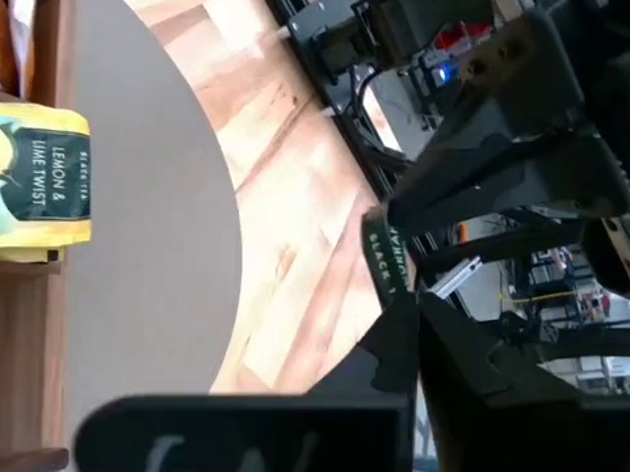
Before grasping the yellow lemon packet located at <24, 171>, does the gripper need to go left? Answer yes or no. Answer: Yes.
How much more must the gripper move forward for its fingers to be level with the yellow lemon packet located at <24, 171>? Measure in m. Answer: Close to 0.077 m.
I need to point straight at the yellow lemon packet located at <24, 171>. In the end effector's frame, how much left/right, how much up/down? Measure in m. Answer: The gripper should go 0.158 m left and 0.023 m up.
